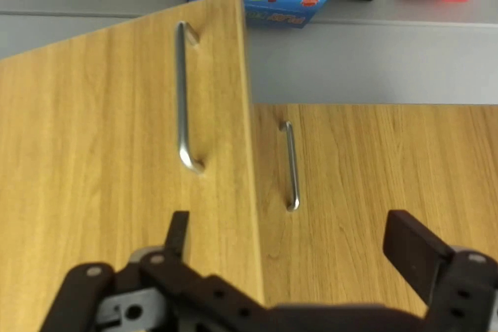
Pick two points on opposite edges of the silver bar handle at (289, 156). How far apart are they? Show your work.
Real size ≈ 10.5 cm
Edges: (286, 121), (294, 211)
Size in pixels = sqrt((294 - 286)^2 + (211 - 121)^2) = 90 px
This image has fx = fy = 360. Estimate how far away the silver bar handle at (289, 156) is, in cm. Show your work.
Depth = focal length * real size / size in pixels = 360 * 10.5 / 90 = 42.0 cm
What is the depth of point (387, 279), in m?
0.42
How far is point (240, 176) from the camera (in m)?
0.25
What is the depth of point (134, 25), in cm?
31.7
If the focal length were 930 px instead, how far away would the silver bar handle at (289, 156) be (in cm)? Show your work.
Depth = focal length * real size / size in pixels = 930 * 10.5 / 90 = 108.5 cm
